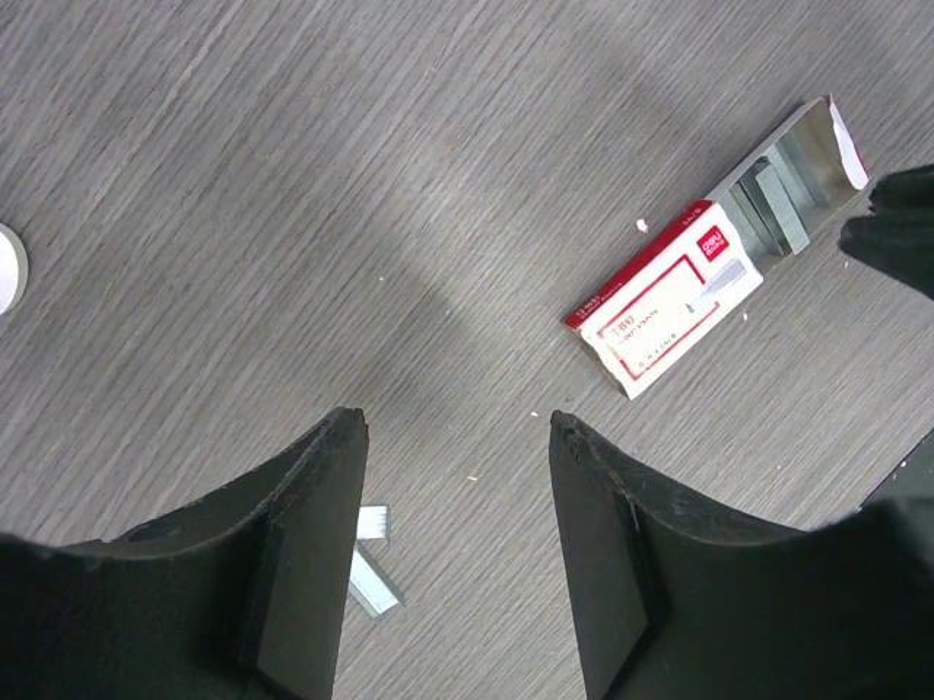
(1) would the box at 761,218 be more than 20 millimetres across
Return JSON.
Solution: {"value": true}
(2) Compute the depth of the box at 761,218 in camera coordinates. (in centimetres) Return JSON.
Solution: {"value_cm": 20.5}
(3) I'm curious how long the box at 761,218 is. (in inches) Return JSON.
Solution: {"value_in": 4.7}
